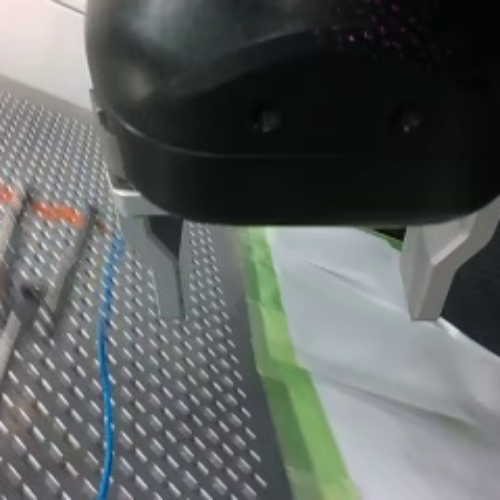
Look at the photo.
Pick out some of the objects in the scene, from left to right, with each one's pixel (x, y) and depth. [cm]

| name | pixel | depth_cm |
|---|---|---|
| blue cord | [109, 271] | 53.2 |
| green tape | [313, 461] | 44.4 |

